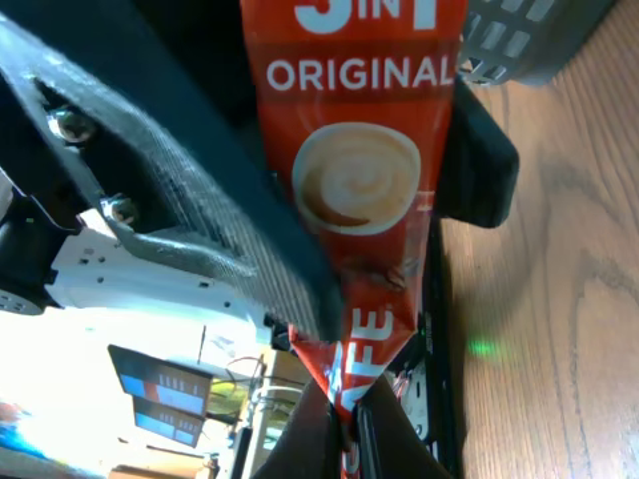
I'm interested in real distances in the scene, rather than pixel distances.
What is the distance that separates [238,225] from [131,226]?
0.161ft

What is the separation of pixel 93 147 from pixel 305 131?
0.172 ft

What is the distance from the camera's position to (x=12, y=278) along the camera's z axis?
1.152 feet

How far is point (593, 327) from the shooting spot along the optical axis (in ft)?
0.83

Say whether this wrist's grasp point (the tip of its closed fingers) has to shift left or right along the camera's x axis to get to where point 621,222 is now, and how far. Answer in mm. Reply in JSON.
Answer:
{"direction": "right", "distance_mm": 179}

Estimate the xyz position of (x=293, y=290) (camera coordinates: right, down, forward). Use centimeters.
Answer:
(-0.4, 0.7, 6.0)

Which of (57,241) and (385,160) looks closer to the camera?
(385,160)

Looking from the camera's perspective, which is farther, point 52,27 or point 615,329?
point 615,329

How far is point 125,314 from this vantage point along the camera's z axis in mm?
379

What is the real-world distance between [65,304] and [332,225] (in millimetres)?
371

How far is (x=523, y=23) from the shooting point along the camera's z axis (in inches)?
12.80

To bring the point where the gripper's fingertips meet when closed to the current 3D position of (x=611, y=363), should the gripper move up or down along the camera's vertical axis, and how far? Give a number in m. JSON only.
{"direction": "down", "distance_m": 0.035}

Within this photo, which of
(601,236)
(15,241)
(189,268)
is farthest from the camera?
(15,241)

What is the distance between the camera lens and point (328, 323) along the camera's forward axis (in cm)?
6.1

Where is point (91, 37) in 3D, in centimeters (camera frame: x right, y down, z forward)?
(-3.3, -2.9, 6.3)

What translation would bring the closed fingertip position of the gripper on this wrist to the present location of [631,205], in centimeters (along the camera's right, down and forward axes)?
(18.2, -5.5, 15.3)

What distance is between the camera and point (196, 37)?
93 millimetres

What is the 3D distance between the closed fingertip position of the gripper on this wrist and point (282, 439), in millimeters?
33

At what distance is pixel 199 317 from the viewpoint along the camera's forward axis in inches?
14.67

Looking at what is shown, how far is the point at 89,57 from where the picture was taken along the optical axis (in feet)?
0.20

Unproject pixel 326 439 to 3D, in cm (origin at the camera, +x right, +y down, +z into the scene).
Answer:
(0.1, 2.9, 6.3)

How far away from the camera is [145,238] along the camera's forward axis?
0.10m

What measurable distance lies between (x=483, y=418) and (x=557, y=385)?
0.08 m

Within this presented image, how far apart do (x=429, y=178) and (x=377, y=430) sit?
0.126 feet

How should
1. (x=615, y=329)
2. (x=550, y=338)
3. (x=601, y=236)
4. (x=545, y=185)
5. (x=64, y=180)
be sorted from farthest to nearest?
(x=545, y=185) > (x=550, y=338) > (x=601, y=236) > (x=615, y=329) > (x=64, y=180)

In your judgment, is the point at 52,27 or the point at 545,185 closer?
the point at 52,27

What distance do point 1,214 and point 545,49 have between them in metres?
0.46
